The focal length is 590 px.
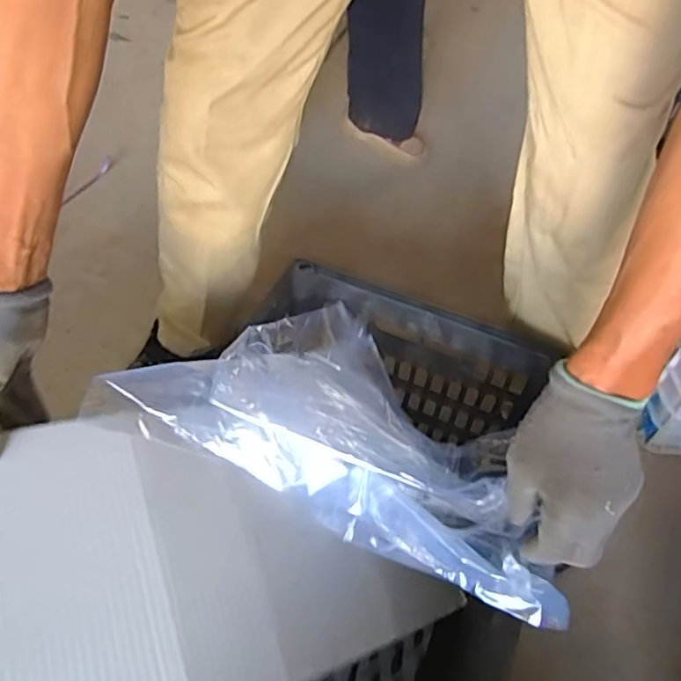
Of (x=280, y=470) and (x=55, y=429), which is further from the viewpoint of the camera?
(x=280, y=470)

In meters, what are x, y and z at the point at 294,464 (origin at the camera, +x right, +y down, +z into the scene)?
(-0.042, 0.113, 0.537)

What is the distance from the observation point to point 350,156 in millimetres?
1308

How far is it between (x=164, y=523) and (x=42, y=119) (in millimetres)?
313

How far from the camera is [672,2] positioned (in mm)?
432

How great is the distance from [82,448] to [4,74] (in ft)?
0.917

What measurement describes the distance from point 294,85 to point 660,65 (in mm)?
313

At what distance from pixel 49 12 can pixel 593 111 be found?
0.391 m

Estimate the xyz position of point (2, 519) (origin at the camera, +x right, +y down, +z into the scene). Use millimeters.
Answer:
(-251, 133, 440)

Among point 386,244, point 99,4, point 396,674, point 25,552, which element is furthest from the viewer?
point 386,244

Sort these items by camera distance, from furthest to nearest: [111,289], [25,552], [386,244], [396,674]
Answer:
[386,244] → [111,289] → [396,674] → [25,552]

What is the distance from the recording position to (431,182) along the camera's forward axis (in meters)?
1.293

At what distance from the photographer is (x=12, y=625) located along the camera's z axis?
0.415 meters

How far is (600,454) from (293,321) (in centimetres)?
35.9

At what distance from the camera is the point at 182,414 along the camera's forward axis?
0.536 metres

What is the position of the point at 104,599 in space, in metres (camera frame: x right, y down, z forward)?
(-0.176, 0.193, 0.441)

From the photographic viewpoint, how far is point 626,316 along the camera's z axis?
382 millimetres

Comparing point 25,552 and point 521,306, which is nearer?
point 25,552

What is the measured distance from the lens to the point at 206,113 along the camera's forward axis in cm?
53.4

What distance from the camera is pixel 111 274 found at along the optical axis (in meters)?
1.103

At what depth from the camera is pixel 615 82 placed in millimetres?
460

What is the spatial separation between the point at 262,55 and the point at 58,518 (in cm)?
42.0

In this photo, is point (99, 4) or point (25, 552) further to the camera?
point (25, 552)
